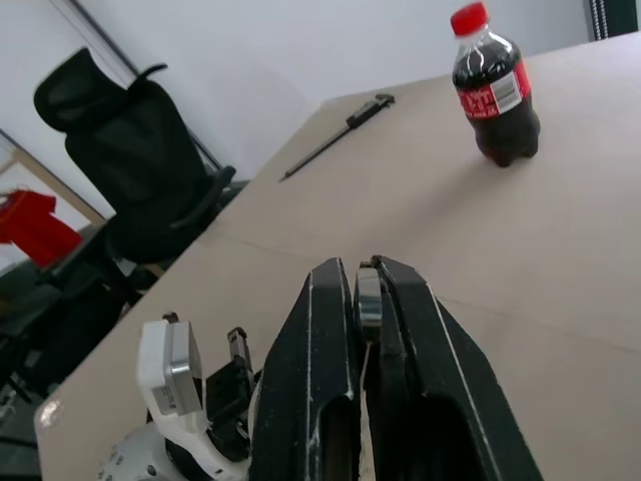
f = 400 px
[request] Tell me if the point at (387, 366) is nearer to the camera than 30 mm. Yes or no?
[reply] No.
[request] Is the distance from the camera to the point at (467, 216) greater than the distance to the point at (535, 336)? Yes or no?
[reply] Yes.
[request] Looking at this photo, what's the depth of the point at (428, 338)? (Unit: millimetres)
[reply] 65 mm.
[request] Let me know the depth of the point at (171, 362). (Unit: millimetres)
[reply] 210 mm.
[request] Tell me the distance between the camera and the point at (219, 402). (Unit: millimetres)
[reply] 235 mm.
[request] Is the point at (478, 118) more than 200 mm from where the picture was taken? Yes or no?
[reply] Yes.
[request] I want to know how far the point at (478, 118) is from the point at (428, 338). (Unit: millimetres)
[reply] 332 mm.
[request] Straight-line distance, the point at (467, 216) to the point at (387, 366)? (Unit: millimetres)
[reply] 331 mm.
